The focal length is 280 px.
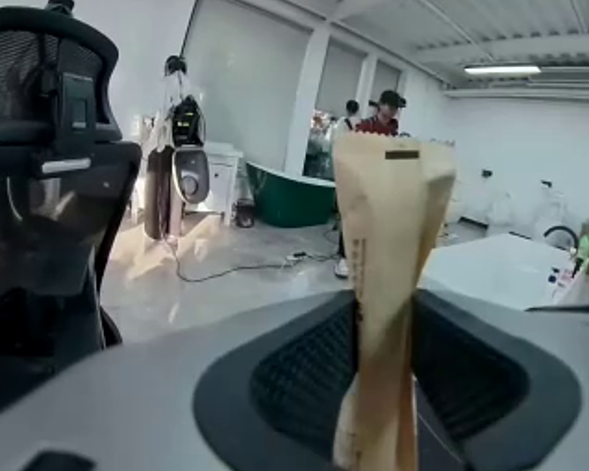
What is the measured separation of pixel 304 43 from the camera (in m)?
3.237

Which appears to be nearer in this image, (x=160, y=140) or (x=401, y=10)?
(x=160, y=140)

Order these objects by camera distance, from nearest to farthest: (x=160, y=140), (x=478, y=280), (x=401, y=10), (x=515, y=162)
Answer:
(x=478, y=280) < (x=160, y=140) < (x=401, y=10) < (x=515, y=162)

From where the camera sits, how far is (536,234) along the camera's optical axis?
3.243 metres

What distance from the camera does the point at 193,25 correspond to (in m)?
2.659

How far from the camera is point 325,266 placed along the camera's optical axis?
8.402 feet

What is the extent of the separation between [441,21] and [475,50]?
0.714m

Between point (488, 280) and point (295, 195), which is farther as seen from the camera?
point (295, 195)

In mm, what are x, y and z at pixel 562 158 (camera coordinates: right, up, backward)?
(4027, 955, -2900)

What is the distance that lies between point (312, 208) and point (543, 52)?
11.485 feet

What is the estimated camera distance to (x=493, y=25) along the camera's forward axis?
2067 millimetres

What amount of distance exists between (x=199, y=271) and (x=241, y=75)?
2358mm

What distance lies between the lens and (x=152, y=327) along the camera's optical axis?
1528 mm

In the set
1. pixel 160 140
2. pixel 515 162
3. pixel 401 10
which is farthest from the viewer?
pixel 515 162

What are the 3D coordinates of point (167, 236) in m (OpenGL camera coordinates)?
(-1.070, -0.037, -2.458)

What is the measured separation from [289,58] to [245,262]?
2635 mm

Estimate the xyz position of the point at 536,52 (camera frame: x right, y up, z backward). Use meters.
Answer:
(2.808, 2.080, -2.008)

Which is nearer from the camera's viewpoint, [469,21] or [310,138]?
[469,21]

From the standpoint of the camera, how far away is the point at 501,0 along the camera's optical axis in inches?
62.67

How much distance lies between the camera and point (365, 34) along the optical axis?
3.196 m

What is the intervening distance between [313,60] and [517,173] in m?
3.805

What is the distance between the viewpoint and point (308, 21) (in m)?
3.004

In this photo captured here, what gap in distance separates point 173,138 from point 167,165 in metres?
0.227
